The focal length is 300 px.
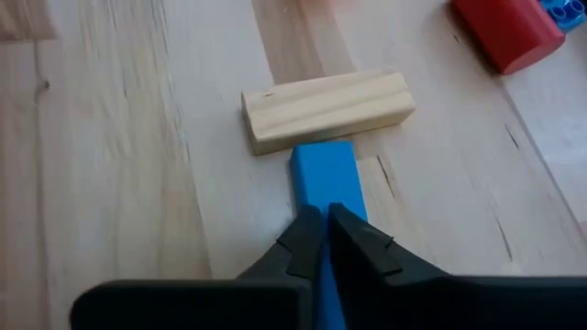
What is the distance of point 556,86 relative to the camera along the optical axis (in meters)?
0.166

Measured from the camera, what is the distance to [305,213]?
0.097m

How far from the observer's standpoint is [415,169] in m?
0.137

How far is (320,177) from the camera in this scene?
11.0 cm

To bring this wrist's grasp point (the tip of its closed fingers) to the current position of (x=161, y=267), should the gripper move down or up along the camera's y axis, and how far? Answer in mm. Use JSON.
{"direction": "down", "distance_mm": 18}

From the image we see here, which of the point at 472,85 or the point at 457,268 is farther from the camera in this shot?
the point at 472,85

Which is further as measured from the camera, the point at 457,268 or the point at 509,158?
the point at 509,158

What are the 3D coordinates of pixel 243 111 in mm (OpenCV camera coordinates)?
(-23, -24, 127)

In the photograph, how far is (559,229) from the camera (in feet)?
0.456

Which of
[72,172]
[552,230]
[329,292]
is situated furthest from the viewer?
[552,230]

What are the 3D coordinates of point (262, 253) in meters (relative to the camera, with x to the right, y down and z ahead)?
(-0.014, 0.033, 0.115)

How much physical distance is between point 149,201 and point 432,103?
138mm

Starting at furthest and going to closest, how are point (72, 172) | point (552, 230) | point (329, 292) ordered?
point (552, 230)
point (72, 172)
point (329, 292)

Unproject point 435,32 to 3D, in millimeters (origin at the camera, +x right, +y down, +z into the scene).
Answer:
(76, -75, 165)

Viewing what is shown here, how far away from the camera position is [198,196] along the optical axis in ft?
0.388

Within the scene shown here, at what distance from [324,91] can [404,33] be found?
0.071 m

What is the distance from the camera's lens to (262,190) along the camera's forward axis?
0.123m

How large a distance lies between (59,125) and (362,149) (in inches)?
4.99

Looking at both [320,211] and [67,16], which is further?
[67,16]

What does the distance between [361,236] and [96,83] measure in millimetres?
125

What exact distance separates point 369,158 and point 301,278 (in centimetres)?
8.7

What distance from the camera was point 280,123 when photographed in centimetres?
11.9

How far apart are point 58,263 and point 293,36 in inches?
5.37

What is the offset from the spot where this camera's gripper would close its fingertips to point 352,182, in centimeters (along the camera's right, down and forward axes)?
(1.0, -1.3, 0.2)

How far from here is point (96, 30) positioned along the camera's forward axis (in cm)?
13.3

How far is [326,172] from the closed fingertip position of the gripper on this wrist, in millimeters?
16

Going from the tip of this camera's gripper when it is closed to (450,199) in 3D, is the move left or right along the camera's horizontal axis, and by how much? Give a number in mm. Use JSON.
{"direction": "right", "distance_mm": 59}
